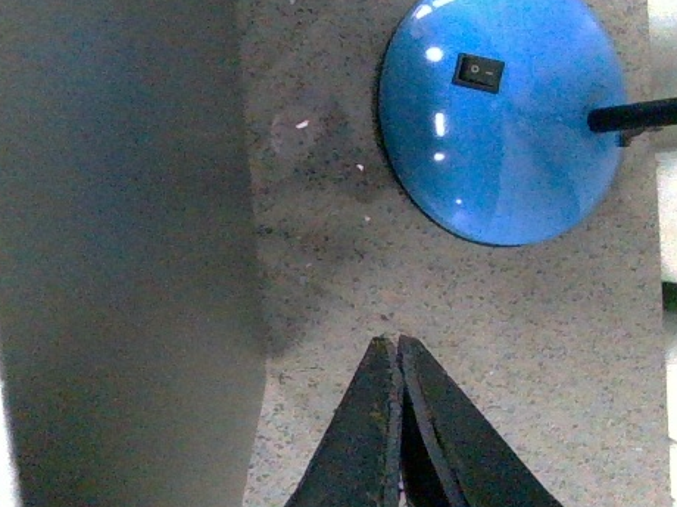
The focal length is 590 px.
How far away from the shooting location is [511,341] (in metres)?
0.314

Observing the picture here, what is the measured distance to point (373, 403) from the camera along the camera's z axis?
0.081 metres

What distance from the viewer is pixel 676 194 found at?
333 millimetres

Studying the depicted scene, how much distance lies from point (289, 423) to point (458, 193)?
0.443 feet

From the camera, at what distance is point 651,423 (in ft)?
1.146

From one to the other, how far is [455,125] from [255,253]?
0.109 metres

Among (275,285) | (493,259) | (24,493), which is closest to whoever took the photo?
(24,493)

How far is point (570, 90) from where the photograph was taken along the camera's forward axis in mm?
284

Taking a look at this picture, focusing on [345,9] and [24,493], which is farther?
[345,9]

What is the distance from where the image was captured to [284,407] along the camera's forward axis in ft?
0.902

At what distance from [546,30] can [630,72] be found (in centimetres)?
8.0

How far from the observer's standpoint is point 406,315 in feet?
0.960

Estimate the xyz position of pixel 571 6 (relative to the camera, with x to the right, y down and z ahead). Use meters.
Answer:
(0.120, -0.127, 0.295)

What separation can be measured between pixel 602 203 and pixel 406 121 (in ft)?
0.442

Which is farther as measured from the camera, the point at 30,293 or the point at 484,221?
the point at 484,221

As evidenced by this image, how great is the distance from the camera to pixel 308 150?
0.889 feet

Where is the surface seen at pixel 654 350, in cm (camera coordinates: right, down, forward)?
(18.5, 5.7, 34.7)

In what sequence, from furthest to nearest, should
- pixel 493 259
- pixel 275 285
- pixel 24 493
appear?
pixel 493 259, pixel 275 285, pixel 24 493

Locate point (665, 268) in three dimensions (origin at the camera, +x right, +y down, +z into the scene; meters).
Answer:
(0.194, 0.009, 0.349)

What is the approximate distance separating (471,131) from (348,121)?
0.058 m

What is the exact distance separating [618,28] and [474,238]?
0.154m

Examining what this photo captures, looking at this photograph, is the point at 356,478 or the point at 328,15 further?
the point at 328,15

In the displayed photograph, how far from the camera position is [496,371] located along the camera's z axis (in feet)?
1.023
